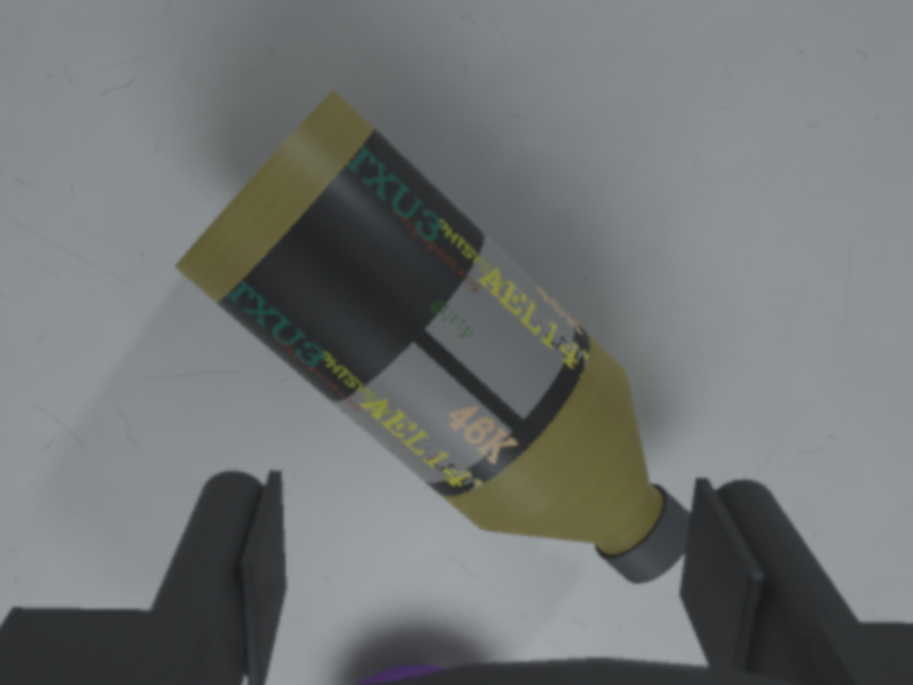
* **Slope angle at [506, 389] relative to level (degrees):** 22°
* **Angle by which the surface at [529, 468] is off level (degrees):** 2°
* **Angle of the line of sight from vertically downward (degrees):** 21°
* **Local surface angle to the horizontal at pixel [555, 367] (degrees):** 47°
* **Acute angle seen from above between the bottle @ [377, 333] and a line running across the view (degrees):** 45°
